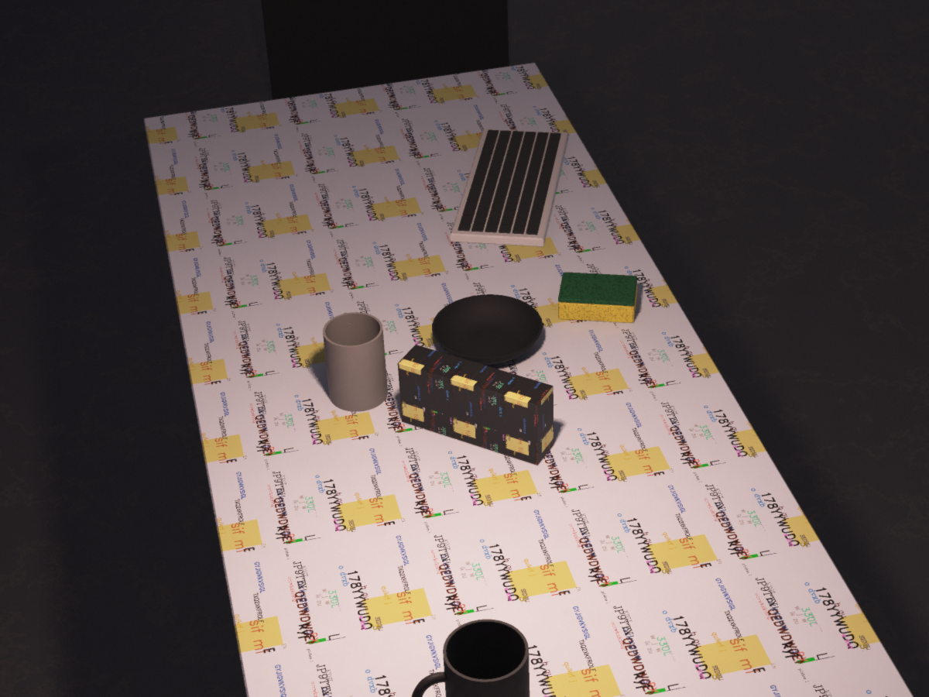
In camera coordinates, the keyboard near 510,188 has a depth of 8.2 ft.
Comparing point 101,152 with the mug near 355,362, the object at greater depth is point 101,152.
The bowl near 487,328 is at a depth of 7.3 ft.
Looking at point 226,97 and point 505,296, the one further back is point 226,97.
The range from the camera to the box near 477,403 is 6.6 ft.
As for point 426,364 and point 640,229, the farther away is point 640,229.
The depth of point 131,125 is 14.0 ft.
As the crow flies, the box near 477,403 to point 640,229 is 6.1 ft.
